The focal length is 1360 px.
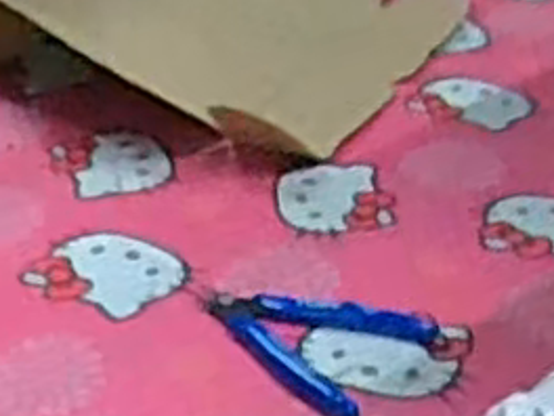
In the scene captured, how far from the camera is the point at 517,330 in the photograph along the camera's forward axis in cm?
71.2

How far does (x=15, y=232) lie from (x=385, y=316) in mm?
223

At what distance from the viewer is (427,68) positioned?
99.4cm

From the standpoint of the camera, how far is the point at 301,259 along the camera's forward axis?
76.4cm

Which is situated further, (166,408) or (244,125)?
(244,125)

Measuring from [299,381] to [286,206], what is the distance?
0.168 m

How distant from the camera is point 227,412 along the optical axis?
0.647 m

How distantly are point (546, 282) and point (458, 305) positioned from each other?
0.058 m

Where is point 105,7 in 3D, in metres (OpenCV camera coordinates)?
(-0.123, -0.145, 0.976)

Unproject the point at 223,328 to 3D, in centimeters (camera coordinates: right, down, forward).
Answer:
(-2.7, 6.2, 69.9)

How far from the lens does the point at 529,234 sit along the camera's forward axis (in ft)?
2.599

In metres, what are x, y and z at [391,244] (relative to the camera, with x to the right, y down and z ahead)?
(0.066, 0.021, 0.782)

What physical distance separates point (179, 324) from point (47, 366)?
0.073 metres

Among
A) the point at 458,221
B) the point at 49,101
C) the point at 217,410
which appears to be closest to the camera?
the point at 217,410

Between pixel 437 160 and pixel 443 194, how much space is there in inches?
1.59

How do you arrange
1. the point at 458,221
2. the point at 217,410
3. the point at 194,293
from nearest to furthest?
1. the point at 217,410
2. the point at 194,293
3. the point at 458,221

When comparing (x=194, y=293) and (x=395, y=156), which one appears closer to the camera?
(x=194, y=293)

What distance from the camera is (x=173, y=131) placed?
2.920 feet

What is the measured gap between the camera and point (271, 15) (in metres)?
1.030

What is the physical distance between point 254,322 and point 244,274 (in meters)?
0.052

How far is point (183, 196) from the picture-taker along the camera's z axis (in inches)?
32.27

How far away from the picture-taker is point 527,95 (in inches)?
37.42

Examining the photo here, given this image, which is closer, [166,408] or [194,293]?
[166,408]
